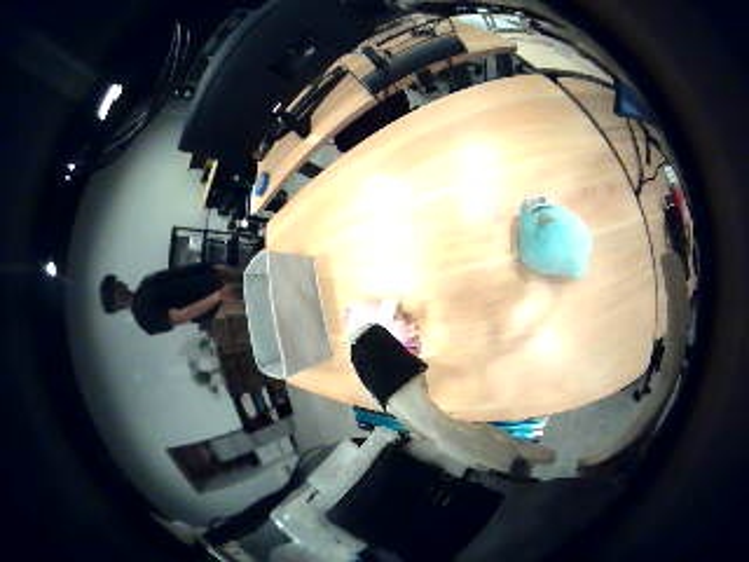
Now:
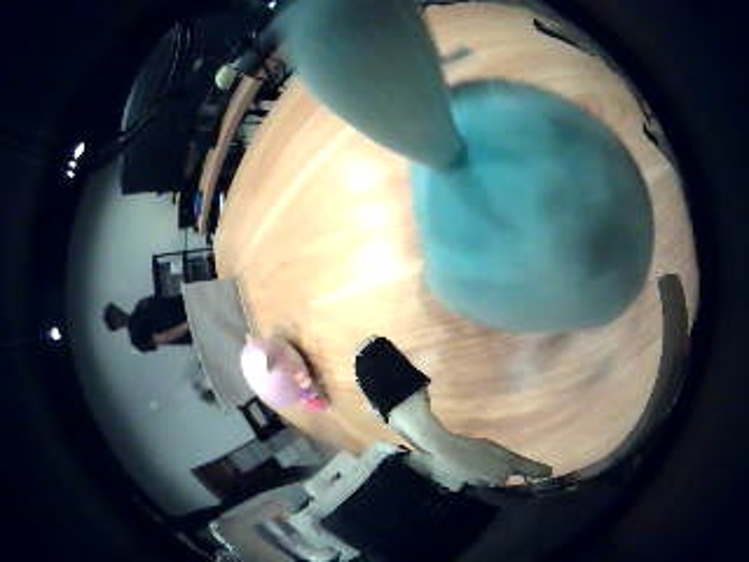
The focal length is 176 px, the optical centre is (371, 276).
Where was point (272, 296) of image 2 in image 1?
[375, 271]
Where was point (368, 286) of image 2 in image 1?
[477, 265]
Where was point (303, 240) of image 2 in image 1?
[427, 233]
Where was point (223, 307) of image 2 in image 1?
[301, 279]
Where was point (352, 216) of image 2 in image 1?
[471, 226]
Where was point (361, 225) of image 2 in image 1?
[477, 232]
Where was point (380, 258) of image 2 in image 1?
[486, 251]
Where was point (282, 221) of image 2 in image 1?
[404, 218]
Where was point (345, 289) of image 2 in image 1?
[459, 266]
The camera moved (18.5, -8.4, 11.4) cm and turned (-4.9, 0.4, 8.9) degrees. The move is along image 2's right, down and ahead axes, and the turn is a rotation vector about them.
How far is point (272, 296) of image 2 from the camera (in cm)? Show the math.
In image 1: (375, 271)
Lens distortion: too large to triangulate
Estimated depth ≈ 29.8 cm
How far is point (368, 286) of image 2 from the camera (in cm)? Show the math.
In image 1: (477, 265)
Lens distortion: too large to triangulate
Estimated depth ≈ 17.2 cm
